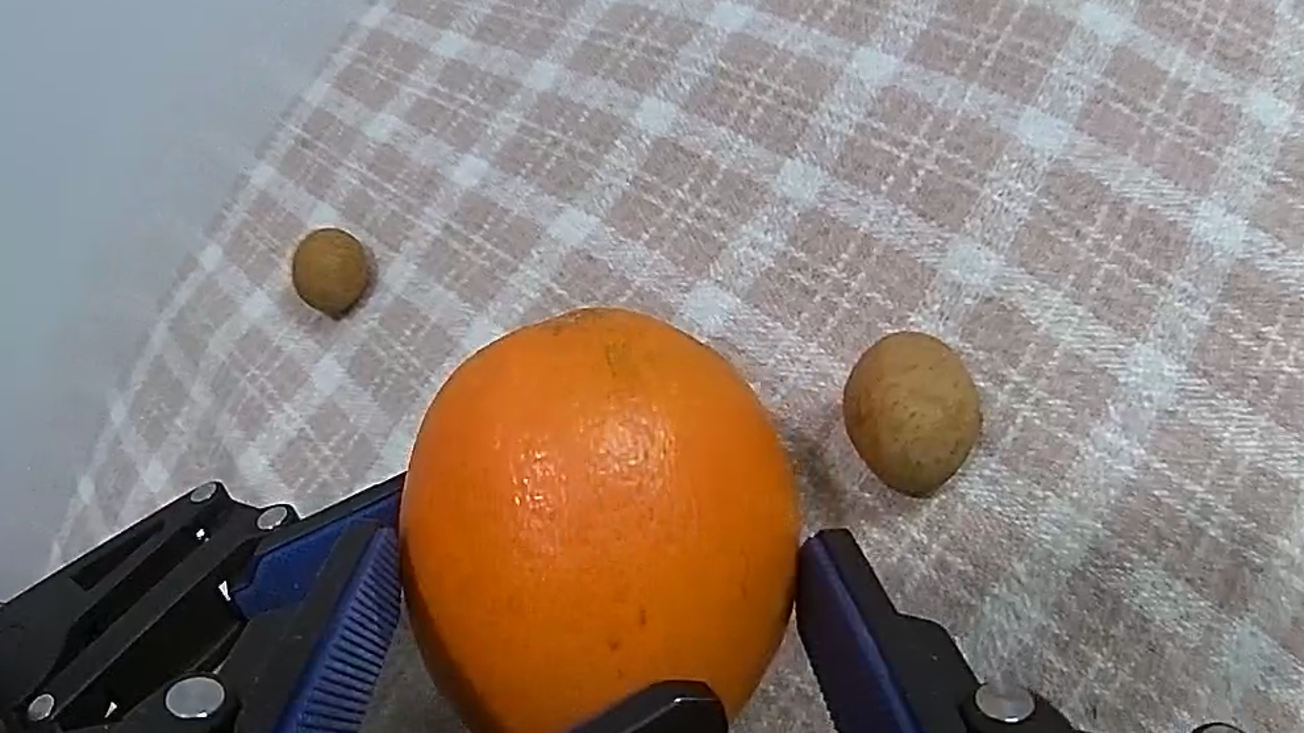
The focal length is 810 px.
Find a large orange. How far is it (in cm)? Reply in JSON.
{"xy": [598, 516], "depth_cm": 10.0}
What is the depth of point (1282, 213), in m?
0.130
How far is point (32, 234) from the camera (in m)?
0.262
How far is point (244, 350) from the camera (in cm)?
27.0
